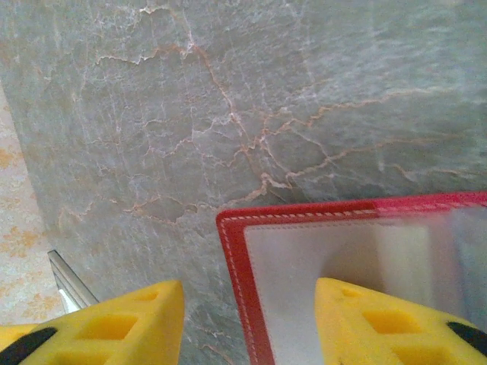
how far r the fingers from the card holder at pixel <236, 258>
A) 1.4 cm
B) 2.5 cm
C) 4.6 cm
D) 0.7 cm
B

